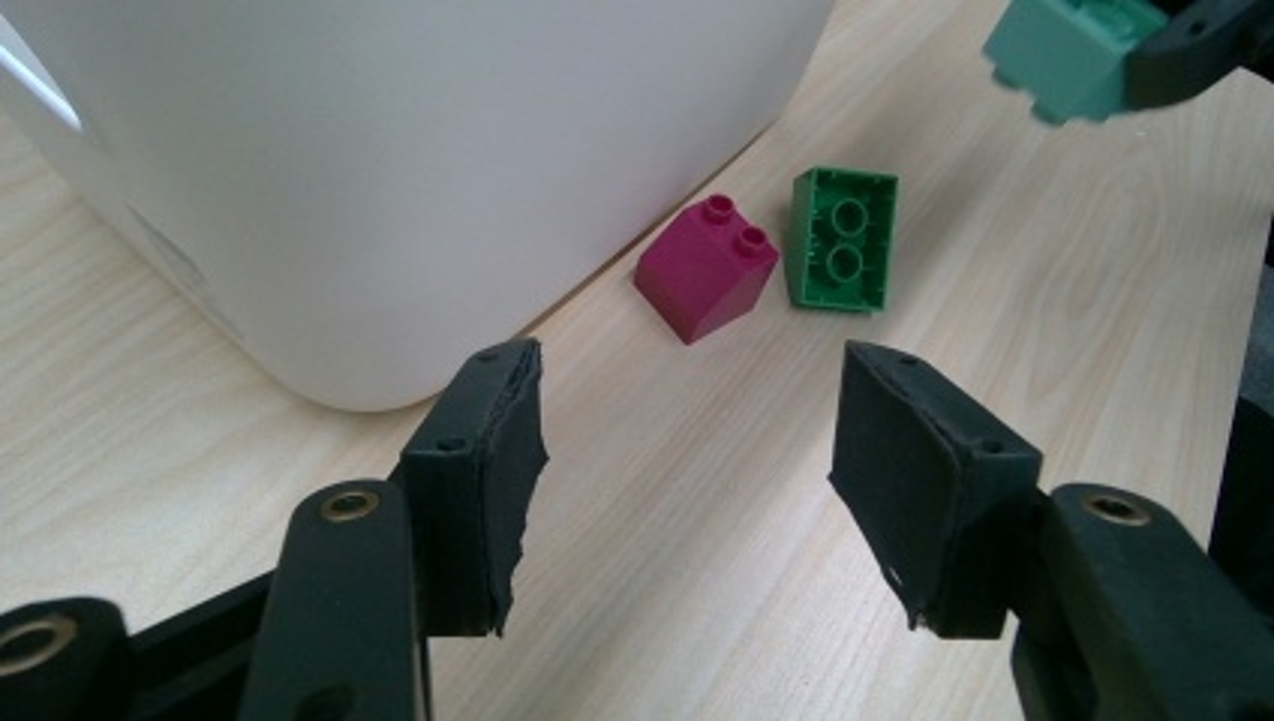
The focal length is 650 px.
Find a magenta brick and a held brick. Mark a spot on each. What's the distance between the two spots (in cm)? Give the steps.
Magenta brick: pixel (707, 271), depth ≈ 20.8 cm
Held brick: pixel (1071, 49), depth ≈ 15.1 cm
Offset across the image ≈ 9.1 cm
Depth offset = 20.8 - 15.1 = 5.7 cm
Straight-line distance = √(offset across the image² + depth offset²) = √(9.1² + 5.7²) = 10.7 cm
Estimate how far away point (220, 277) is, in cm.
13.4
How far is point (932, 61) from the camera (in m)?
0.346
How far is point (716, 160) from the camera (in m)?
0.249
